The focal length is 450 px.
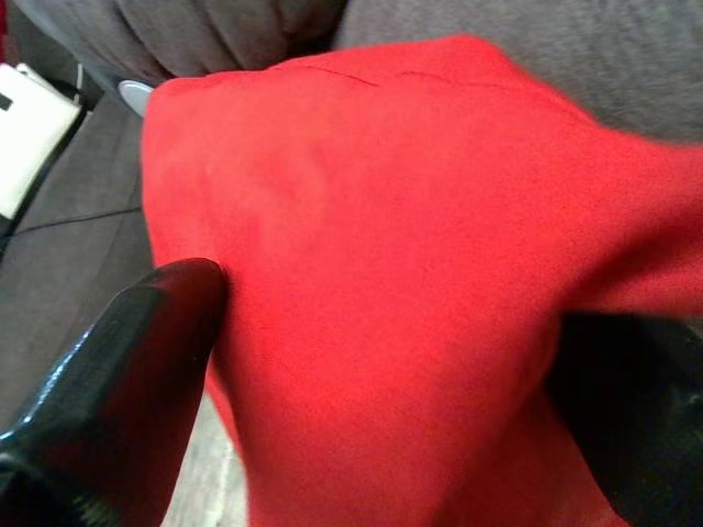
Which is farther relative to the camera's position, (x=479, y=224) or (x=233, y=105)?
(x=233, y=105)

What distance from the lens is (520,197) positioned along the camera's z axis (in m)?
0.061

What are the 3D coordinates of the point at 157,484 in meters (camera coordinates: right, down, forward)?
(-0.028, 0.034, 0.064)

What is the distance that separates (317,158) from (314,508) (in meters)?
0.064

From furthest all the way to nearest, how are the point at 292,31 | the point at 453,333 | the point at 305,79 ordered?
the point at 292,31
the point at 305,79
the point at 453,333

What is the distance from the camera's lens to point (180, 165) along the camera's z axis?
14.3 centimetres

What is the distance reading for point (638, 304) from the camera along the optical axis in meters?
0.061

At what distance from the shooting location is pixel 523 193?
0.061 meters

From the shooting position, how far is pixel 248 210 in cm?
10.1

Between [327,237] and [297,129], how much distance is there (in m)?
0.037

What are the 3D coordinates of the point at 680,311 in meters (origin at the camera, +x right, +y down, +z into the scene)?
(0.045, 0.008, 0.060)

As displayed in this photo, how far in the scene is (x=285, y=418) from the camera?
0.239 ft

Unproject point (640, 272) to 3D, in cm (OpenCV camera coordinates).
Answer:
(3.9, 0.3, 5.9)

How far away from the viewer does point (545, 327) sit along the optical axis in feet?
0.194

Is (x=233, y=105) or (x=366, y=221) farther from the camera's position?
(x=233, y=105)

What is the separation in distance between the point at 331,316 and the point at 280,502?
3.2 centimetres

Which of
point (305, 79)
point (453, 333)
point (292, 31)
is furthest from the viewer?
point (292, 31)

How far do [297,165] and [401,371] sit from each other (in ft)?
0.174

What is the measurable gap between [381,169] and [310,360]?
0.035m

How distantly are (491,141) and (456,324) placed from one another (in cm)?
2.8

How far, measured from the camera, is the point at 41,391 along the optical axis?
57 millimetres

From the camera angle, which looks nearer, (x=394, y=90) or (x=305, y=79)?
(x=394, y=90)

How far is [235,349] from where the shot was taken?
84 millimetres
